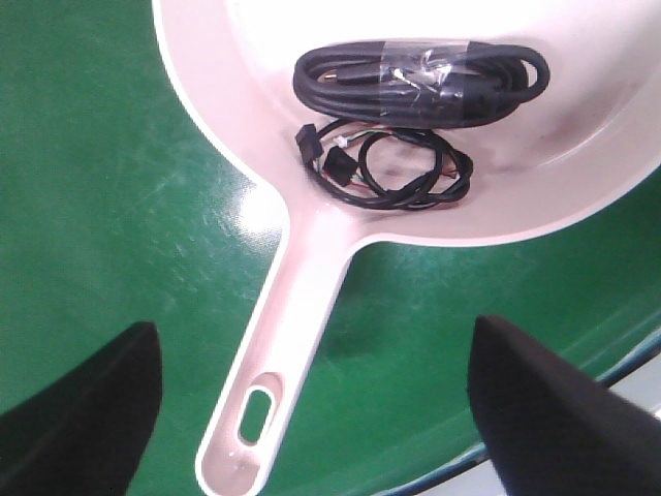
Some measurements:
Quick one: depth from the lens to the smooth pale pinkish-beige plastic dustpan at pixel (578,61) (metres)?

0.217

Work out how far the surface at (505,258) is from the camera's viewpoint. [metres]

0.247

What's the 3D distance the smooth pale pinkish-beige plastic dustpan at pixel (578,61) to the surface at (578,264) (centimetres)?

9.0

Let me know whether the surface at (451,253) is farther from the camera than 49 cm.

no

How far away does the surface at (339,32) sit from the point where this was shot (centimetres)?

24.2

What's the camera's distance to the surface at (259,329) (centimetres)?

20.8

